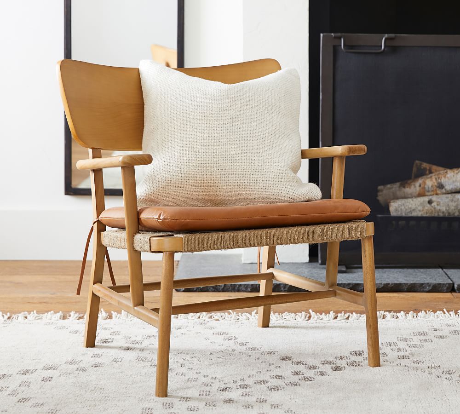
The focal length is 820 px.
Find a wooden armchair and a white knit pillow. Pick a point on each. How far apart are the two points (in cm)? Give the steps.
Wooden armchair: pixel (121, 130), depth ≈ 224.4 cm
White knit pillow: pixel (221, 140), depth ≈ 211.5 cm
Offset across the image ≈ 27.8 cm
Depth offset = 224.4 - 211.5 = 12.9 cm
Total distance = √(offset across the image² + depth offset²) = √(27.8² + 12.9²) = 30.6 cm
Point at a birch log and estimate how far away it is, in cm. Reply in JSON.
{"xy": [425, 169], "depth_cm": 305.3}
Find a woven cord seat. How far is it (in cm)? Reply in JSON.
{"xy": [244, 236], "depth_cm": 186.1}
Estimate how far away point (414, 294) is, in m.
2.811
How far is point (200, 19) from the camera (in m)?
3.513
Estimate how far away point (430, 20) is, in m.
3.340
